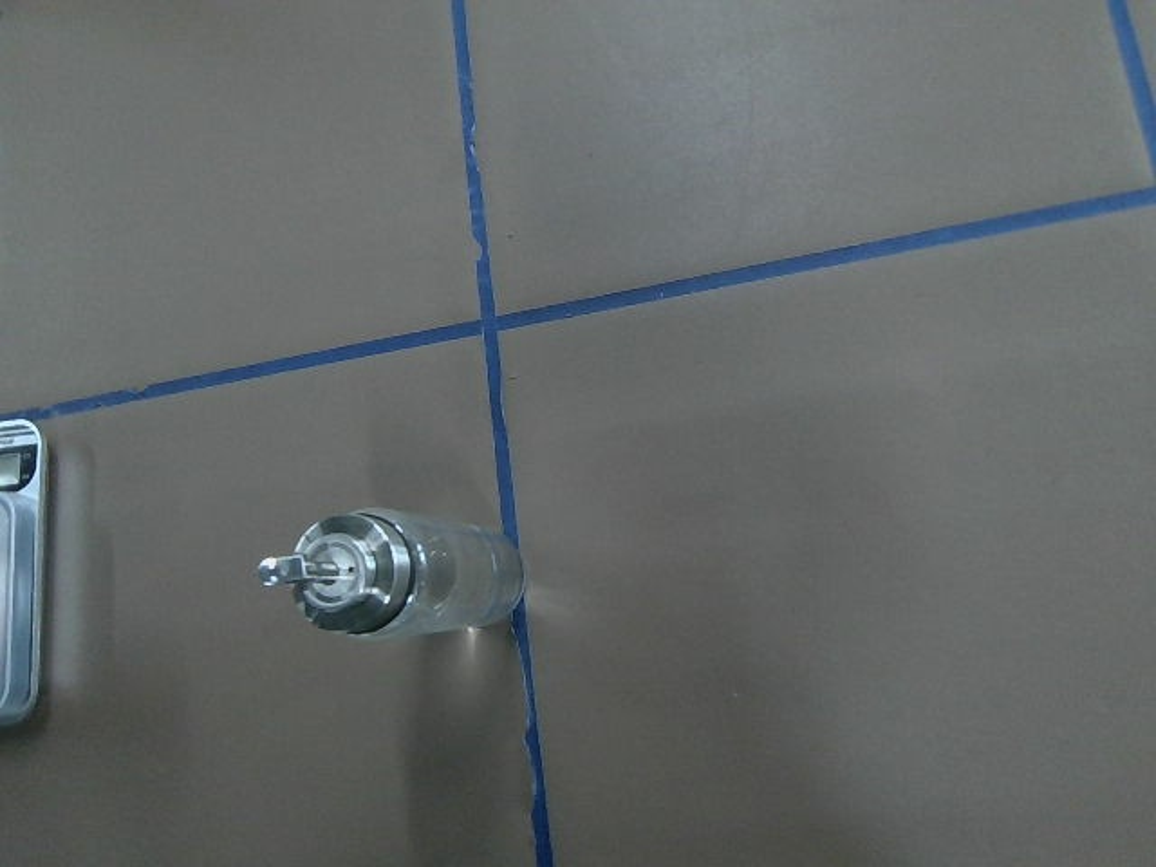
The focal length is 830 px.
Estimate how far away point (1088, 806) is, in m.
0.430
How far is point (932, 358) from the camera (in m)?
0.481
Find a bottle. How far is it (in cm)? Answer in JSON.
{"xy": [374, 573], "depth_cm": 35.2}
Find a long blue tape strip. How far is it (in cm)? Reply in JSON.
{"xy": [539, 813], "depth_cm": 48.7}
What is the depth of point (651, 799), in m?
0.476
